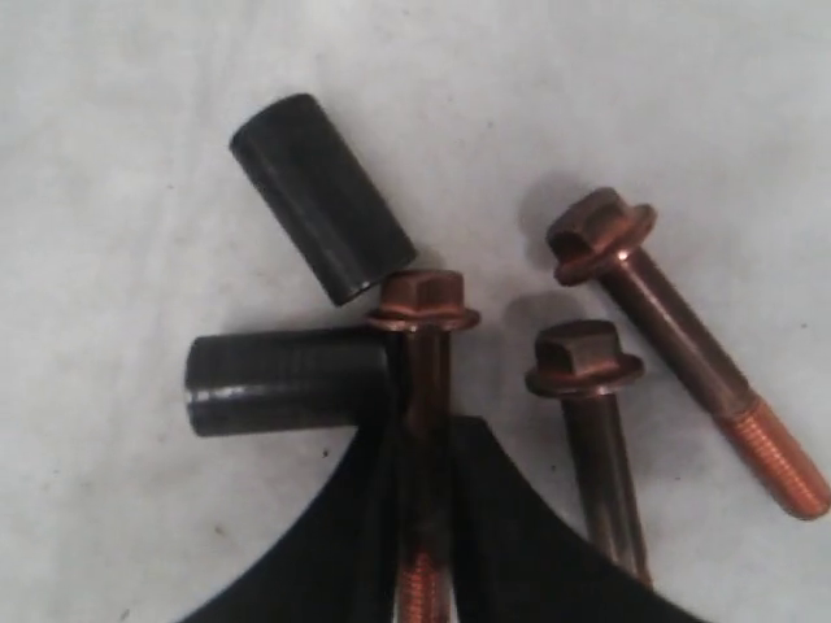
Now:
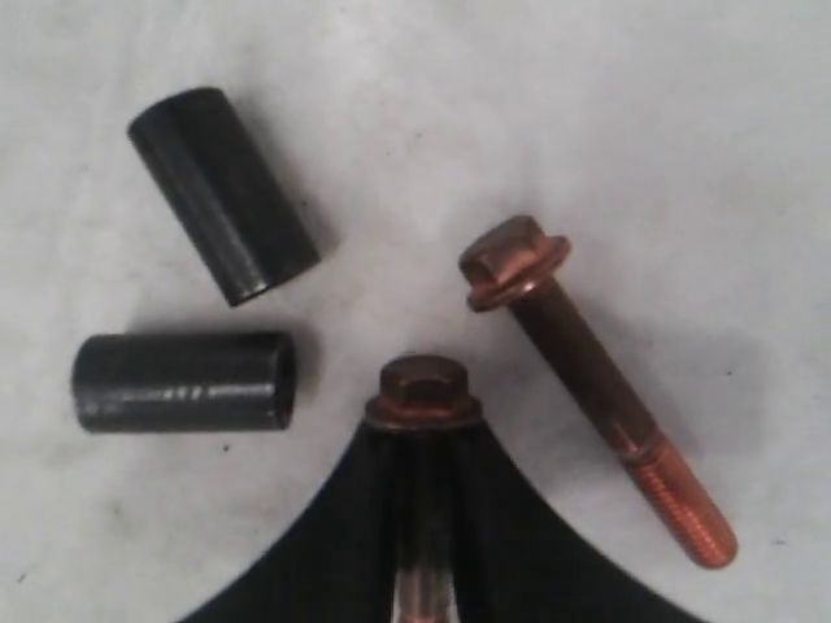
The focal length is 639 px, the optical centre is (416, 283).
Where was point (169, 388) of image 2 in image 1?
[282, 386]
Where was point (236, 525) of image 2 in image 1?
hidden
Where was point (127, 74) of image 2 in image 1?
[205, 93]
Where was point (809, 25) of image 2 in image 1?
out of view
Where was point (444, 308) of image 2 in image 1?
[529, 289]
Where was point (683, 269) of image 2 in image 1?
[753, 229]
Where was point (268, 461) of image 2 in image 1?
hidden
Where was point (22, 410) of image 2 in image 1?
[117, 436]
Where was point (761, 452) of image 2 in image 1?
out of view
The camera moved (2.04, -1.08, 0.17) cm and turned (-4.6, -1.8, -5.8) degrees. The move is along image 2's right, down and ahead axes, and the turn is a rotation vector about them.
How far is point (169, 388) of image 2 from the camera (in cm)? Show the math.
Match in image 1: (282, 386)
Lens distortion: small
With the camera's turn undone = (282, 386) rotated by (4.6, 1.8, 5.8) degrees = (297, 321)
Parallax in x = 297 − 169 = 128 px
Pixels from centre = 297 − 416 = -119 px
Depth = (focal length × move right − pixels from centre × move ahead) / parallax = (639 × 2.04 − (-119) × 0.17) / 128 = (1303.56 − (-20.23)) / 128 = 1323.79 / 128 = 10.3 cm
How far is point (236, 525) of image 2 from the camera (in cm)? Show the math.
Match in image 1: hidden, so can't triangulate
Depth ≈ 12.5 cm
